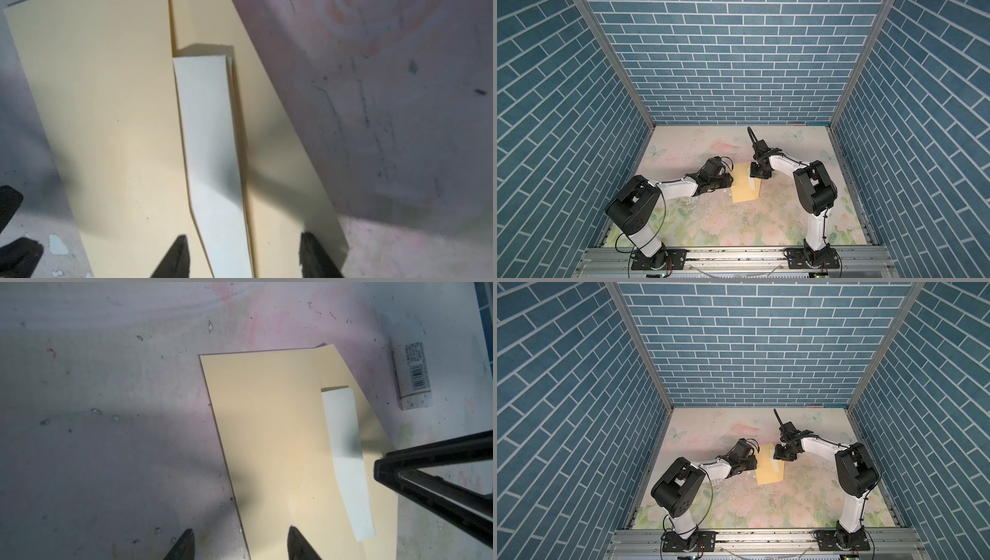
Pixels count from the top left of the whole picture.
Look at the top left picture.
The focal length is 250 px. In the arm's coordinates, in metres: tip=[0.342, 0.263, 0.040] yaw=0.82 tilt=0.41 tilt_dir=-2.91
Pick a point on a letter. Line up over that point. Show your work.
Letter: pixel (211, 142)
Going straight down, the gripper lands at: (255, 212)
Error right in the picture ≈ -0.020 m
Error up in the picture ≈ 0.030 m
Picture right, in the arm's axes = (cos(yaw), sin(yaw)) = (cos(0.82), sin(0.82)) = (0.682, 0.731)
Picture up, in the arm's axes = (-sin(yaw), cos(yaw)) = (-0.731, 0.682)
Move = error right * picture right + error up * picture up = -0.020 * (0.682, 0.731) + 0.030 * (-0.731, 0.682) = (-0.036, 0.006) m
New position = tip + move = (0.342, 0.263) + (-0.036, 0.006) = (0.306, 0.269) m
Distance to move = sqrt((-0.036)^2 + 0.006^2) = 0.036 m
Lined up before moving (within 0.02 m)? 0.036 >= 0.02, so no
